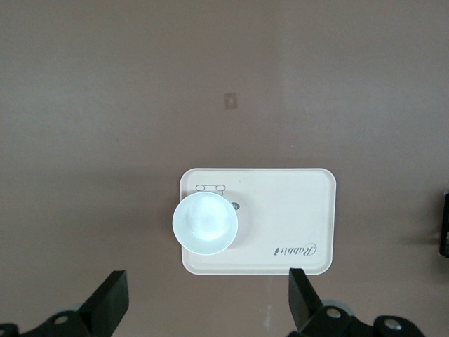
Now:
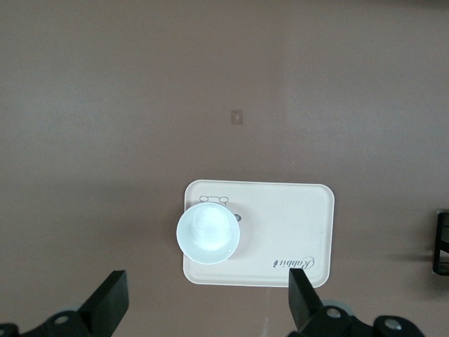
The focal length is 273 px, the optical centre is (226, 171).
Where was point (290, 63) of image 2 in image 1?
[285, 40]
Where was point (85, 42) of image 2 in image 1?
[67, 26]
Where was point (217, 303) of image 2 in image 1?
[218, 293]
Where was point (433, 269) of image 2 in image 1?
[439, 252]
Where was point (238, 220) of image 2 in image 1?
[236, 209]
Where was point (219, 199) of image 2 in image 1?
[216, 187]
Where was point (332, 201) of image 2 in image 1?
[333, 186]
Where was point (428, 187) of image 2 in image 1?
[435, 167]
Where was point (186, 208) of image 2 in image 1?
[182, 198]
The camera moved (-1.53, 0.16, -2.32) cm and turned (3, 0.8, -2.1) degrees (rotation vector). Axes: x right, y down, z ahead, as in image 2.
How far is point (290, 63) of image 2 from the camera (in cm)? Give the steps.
Match in image 1: (285, 40)
Lens distortion: small
With the camera's turn undone = (285, 40) rotated by (-3, -0.8, 2.1) degrees = (284, 60)
Shift in x = 284 - 290 = -6 px, too small to triangulate
Estimated depth: about 54.1 cm
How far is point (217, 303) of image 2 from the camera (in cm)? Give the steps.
Match in image 1: (218, 293)
Lens distortion: small
With the camera's turn undone = (218, 293) rotated by (-3, -0.8, 2.1) degrees = (209, 310)
Shift in x = 209 - 217 = -8 px, too small to triangulate
Estimated depth: about 58.0 cm
